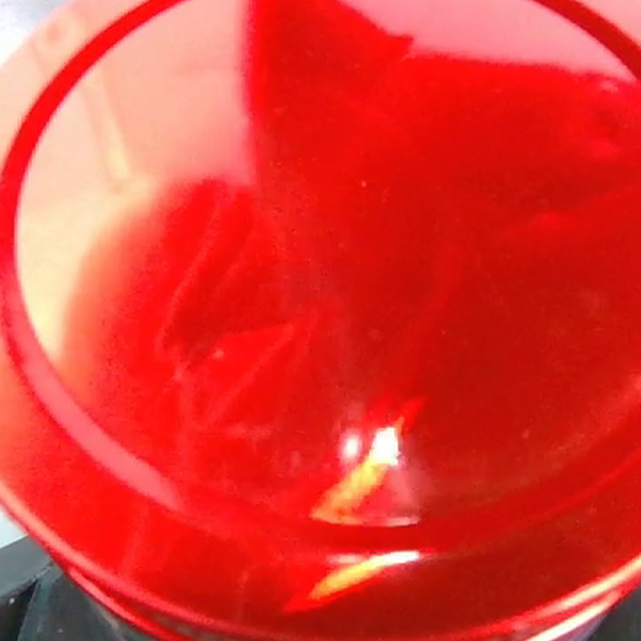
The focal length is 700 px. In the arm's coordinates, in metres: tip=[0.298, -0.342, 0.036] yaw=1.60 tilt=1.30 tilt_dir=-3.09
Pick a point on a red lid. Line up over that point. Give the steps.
Red lid: pixel (363, 302)
Spot straight below the gripper: (347, 482)
Gap right in the image ≈ 0.008 m
Gap up in the image ≈ -0.017 m, ignoring height (the point only appears above the landing spot because of the viewpoint)
Image right, in the arm's axes = (cos(yaw), sin(yaw)) = (cos(1.60), sin(1.60)) = (-0.029, 1.000)
Image up, in the arm's axes = (-sin(yaw), cos(yaw)) = (-1.000, -0.029)
Move = gap right · image right + gap up · image up = 0.008 · (-0.029, 1.000) + (-0.017) · (-1.000, -0.029) = (0.017, 0.008) m
Target = tip + move = (0.298, -0.342) + (0.017, 0.008) = (0.315, -0.334) m
Distance to move = √(0.017² + 0.008²) = 0.019 m
Lined up to begin with (within 0.02 m)? 0.019 < 0.02, so yes
